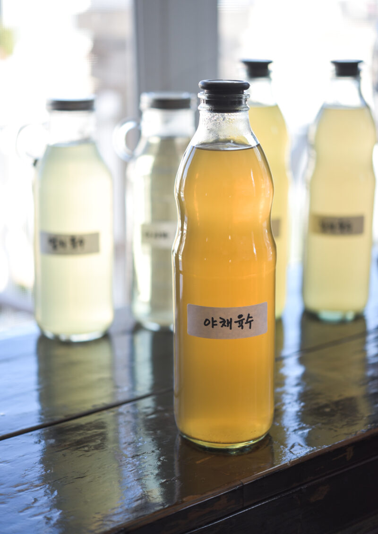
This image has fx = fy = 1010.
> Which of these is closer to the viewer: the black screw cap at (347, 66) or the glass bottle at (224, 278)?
the glass bottle
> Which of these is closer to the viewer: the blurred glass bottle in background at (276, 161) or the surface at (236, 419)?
the surface at (236, 419)
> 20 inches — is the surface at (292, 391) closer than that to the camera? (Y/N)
N
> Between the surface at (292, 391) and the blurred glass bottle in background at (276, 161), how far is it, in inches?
10.5 inches
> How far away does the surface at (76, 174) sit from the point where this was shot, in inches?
41.3 inches
